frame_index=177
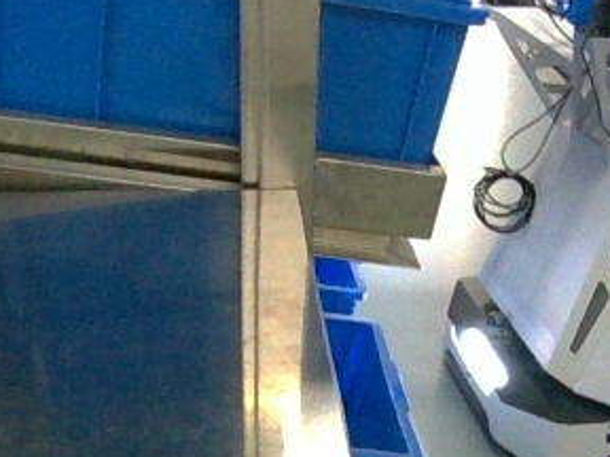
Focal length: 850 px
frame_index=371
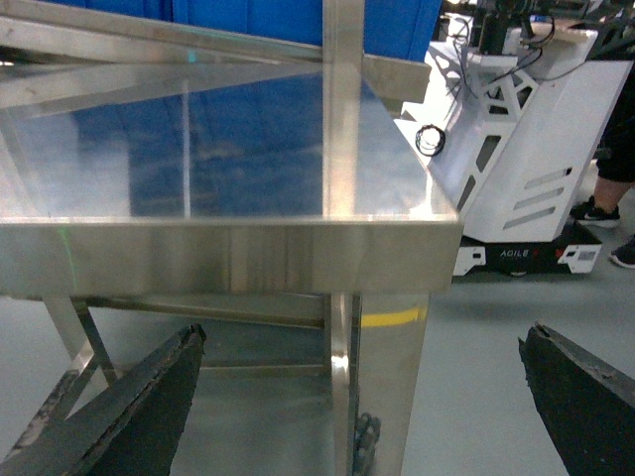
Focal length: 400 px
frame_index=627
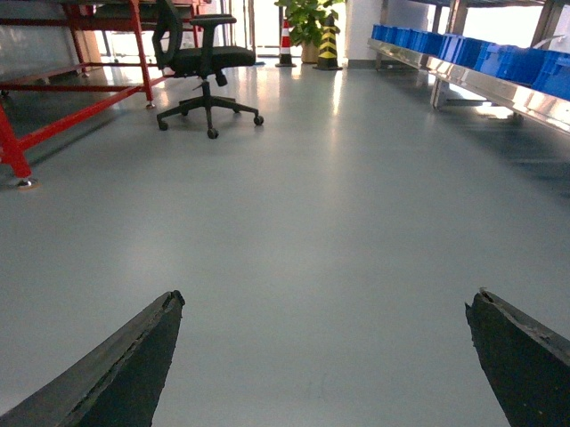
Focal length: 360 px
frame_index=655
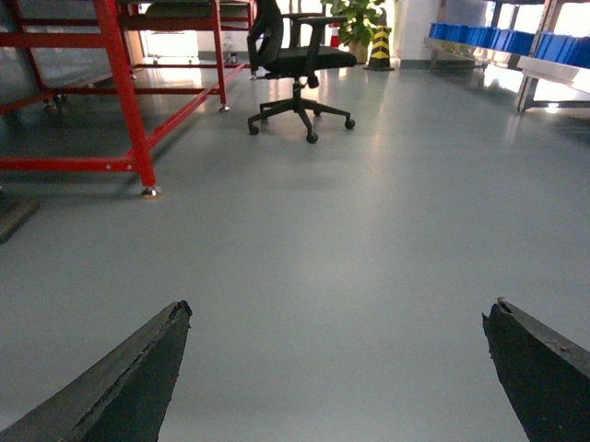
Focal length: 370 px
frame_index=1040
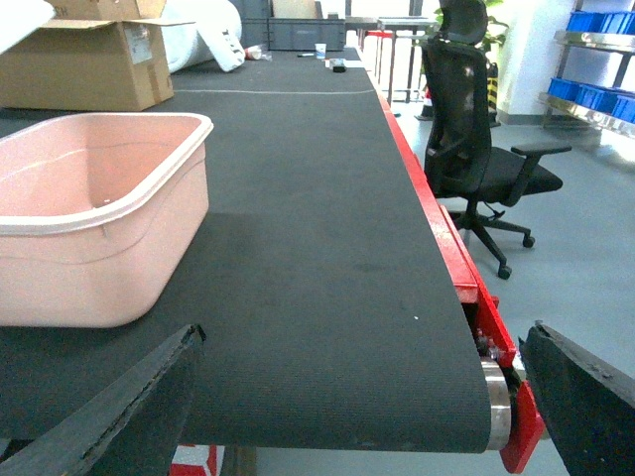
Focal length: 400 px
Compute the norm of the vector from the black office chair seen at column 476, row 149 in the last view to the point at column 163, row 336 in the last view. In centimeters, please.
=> 152.8
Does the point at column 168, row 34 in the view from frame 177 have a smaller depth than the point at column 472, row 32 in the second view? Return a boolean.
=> true
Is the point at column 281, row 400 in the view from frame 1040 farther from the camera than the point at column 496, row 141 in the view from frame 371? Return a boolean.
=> false
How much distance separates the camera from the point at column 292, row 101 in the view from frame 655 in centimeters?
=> 218.6
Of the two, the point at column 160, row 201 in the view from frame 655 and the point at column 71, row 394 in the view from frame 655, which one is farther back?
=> point at column 160, row 201 in the view from frame 655
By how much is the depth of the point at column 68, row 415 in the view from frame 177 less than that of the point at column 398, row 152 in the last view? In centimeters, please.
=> 45.6
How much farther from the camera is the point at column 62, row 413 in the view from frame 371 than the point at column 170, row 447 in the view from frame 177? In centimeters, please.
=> 36.0
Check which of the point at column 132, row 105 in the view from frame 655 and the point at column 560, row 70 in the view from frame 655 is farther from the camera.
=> point at column 560, row 70 in the view from frame 655
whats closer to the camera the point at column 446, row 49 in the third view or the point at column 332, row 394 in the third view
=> point at column 332, row 394 in the third view
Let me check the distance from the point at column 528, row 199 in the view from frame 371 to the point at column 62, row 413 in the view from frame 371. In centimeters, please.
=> 141.1
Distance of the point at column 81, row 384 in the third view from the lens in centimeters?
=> 6.7
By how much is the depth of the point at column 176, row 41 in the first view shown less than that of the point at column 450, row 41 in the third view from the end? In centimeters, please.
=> 139.7
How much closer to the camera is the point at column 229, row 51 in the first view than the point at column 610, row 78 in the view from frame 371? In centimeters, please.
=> 40.0
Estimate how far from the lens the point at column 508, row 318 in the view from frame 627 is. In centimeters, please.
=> 8.2
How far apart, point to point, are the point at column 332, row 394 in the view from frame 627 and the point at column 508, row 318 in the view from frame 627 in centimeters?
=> 69.8
